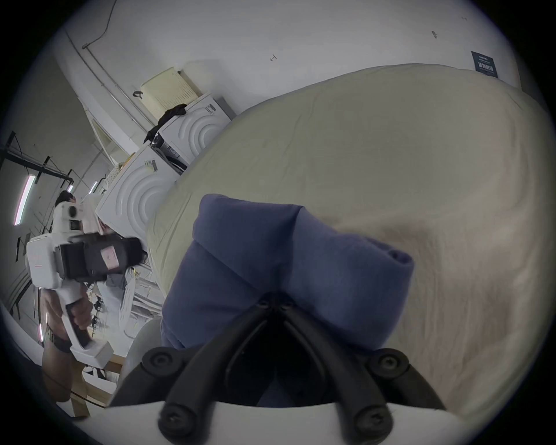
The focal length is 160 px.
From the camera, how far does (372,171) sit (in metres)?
0.158

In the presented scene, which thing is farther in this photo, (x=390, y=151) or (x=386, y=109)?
(x=386, y=109)

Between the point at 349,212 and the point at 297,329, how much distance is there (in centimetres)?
11.5

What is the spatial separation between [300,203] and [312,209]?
0.067 feet

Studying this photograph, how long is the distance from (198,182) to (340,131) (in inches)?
17.99

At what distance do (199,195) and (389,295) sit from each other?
1.489 feet

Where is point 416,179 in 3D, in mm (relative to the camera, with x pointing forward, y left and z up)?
(122, -136, 43)

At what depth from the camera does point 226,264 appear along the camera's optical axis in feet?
0.398

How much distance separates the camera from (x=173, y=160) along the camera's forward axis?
98.2cm

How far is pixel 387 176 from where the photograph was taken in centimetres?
14.3

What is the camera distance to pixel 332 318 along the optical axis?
0.075 meters

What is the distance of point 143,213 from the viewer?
0.828 metres

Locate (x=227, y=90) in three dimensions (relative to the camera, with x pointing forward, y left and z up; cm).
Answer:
(105.8, 42.6, 112.1)

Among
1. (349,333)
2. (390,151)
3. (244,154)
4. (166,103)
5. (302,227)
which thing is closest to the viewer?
(349,333)

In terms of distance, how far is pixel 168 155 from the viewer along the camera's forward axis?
961mm

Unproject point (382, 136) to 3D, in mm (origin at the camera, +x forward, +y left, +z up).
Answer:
(178, -144, 120)

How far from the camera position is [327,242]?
95mm

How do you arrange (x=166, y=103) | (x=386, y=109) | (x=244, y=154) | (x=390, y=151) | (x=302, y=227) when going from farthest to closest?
(x=166, y=103), (x=244, y=154), (x=386, y=109), (x=390, y=151), (x=302, y=227)

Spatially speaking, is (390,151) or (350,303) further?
(390,151)

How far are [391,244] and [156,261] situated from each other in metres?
0.478

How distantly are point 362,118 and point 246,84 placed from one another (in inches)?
47.68

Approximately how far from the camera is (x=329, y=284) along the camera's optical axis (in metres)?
0.084

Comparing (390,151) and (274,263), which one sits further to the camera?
(390,151)
